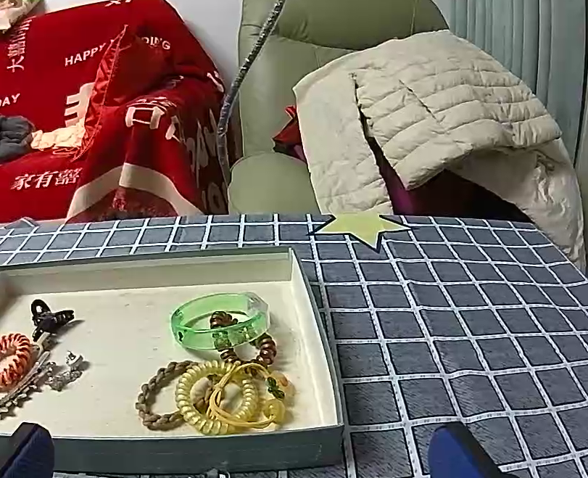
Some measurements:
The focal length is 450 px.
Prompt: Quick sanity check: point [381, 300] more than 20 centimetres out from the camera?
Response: Yes.

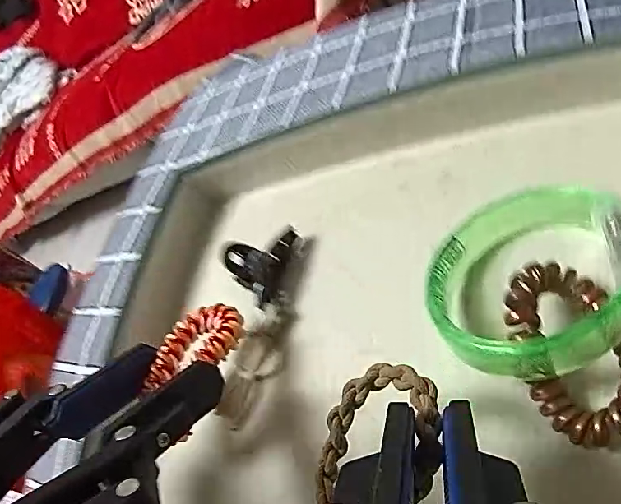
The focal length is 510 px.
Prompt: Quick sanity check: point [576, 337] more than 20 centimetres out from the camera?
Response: No.

